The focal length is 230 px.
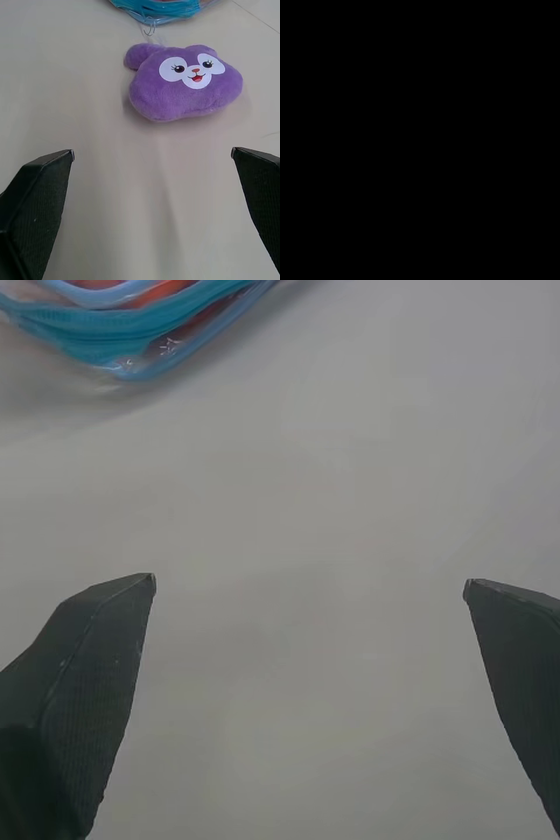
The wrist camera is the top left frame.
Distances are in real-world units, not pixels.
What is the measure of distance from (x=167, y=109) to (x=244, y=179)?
109 mm

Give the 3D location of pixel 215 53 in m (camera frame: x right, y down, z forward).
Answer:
(0.074, -0.086, 0.226)

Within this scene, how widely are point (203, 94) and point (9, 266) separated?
17.3cm

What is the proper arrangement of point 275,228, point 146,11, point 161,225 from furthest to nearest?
point 146,11 → point 161,225 → point 275,228

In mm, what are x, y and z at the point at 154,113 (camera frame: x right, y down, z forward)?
(12, -22, 194)

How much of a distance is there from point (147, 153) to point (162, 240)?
73 mm

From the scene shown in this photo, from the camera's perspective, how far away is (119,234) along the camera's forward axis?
17.0cm

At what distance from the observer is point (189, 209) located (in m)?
0.181

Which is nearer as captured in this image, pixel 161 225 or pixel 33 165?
pixel 33 165

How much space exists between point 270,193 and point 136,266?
0.120 meters

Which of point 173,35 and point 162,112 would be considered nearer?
point 162,112

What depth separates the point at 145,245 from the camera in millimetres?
167

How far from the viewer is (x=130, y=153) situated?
0.676 feet

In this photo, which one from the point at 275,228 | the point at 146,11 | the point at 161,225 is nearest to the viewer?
the point at 275,228

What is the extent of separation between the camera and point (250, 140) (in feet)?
0.722

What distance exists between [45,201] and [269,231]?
7.3 cm

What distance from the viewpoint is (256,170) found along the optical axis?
0.270ft

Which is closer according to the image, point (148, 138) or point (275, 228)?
point (275, 228)

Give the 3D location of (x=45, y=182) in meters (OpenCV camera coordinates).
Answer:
(-0.030, 0.014, 0.073)

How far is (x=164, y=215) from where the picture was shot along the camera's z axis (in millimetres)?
178

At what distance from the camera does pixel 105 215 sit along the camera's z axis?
0.176 metres

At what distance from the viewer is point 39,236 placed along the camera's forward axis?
2.68 inches

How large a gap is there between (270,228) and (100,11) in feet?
1.054
